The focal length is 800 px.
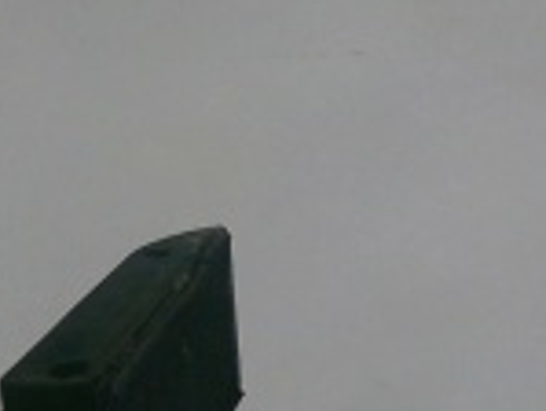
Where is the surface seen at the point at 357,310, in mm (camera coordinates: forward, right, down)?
(216, 23, 29)

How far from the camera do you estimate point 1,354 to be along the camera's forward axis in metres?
0.222

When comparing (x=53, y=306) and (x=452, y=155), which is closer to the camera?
(x=53, y=306)

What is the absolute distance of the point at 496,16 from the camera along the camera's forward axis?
327mm

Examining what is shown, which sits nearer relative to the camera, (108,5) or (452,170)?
(452,170)

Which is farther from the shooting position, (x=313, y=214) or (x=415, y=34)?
(x=415, y=34)

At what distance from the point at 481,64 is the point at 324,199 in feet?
0.316

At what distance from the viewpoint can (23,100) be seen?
1.028ft

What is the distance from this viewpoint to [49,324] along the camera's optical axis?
0.747 feet

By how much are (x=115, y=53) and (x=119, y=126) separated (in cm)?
5.1

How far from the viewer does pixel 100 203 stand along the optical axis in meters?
0.263

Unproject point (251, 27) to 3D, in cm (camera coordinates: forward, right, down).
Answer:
(33.8, -0.7, -7.3)

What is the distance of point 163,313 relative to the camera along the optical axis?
0.263 feet

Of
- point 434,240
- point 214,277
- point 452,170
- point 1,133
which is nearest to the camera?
point 214,277

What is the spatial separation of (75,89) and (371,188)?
12.6cm

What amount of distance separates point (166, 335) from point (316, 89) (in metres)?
0.228

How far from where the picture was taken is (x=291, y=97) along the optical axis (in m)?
0.297

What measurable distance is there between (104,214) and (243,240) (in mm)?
46

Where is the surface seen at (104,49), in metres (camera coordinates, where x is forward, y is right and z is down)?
(0.336, -0.064, -0.061)

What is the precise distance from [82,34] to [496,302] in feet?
0.706

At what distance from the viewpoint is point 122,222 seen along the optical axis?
0.837ft

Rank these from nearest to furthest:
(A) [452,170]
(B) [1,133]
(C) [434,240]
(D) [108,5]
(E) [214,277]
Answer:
(E) [214,277] < (C) [434,240] < (A) [452,170] < (B) [1,133] < (D) [108,5]

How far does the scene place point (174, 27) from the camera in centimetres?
34.4
